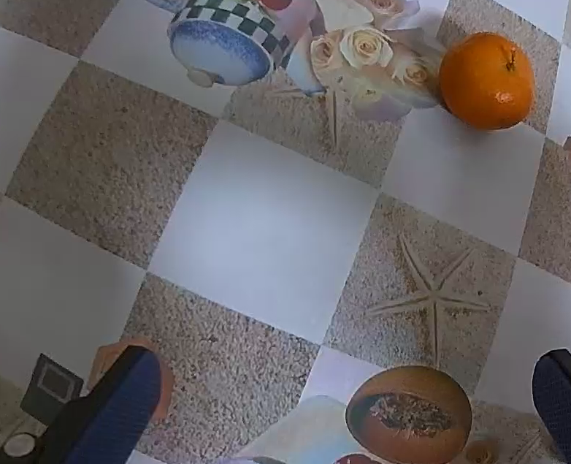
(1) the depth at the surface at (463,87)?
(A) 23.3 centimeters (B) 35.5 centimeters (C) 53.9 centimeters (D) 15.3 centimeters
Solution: (D) 15.3 centimeters
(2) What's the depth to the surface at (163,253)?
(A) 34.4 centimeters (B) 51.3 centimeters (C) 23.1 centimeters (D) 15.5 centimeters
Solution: (D) 15.5 centimeters
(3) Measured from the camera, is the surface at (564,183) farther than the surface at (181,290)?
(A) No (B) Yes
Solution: (B) Yes
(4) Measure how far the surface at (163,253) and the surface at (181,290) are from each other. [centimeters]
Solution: 1.4 centimeters
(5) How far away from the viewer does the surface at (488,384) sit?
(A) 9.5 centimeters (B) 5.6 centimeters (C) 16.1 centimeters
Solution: (C) 16.1 centimeters
